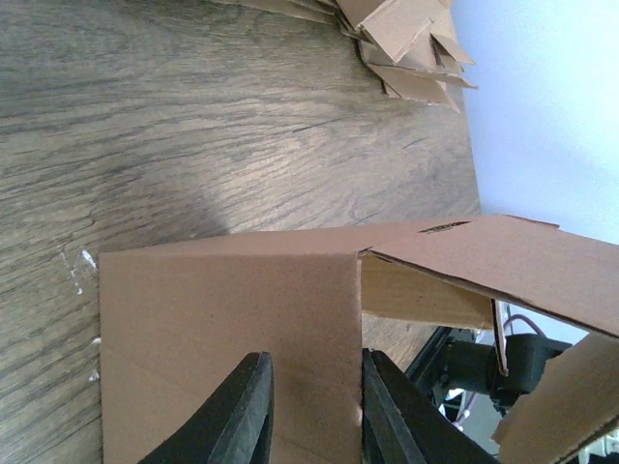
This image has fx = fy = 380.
Of the two, point (x=588, y=143) and point (x=250, y=92), which is closest to the camera?
Pretty sure it's point (x=250, y=92).
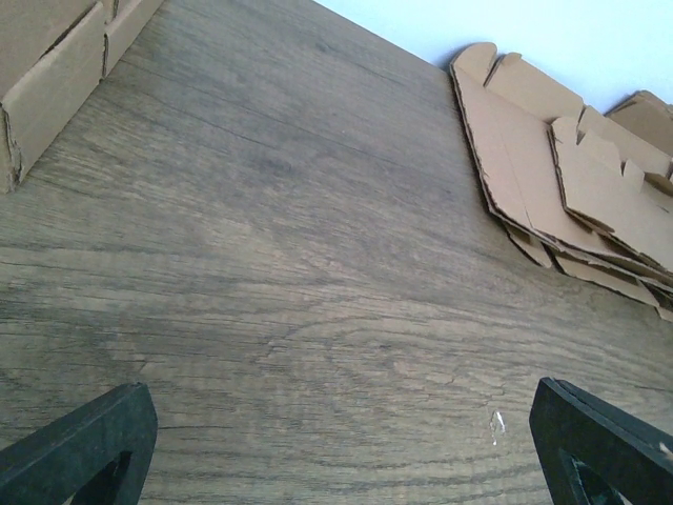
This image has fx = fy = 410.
Of the two, point (x=341, y=34) and point (x=12, y=229), which is closest to the camera?
Pretty sure it's point (x=12, y=229).
